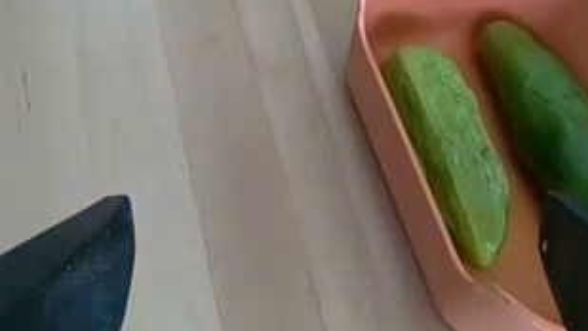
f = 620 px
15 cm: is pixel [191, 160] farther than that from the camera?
yes
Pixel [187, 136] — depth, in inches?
12.6
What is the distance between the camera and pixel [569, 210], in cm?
9.9
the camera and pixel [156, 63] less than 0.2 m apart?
no
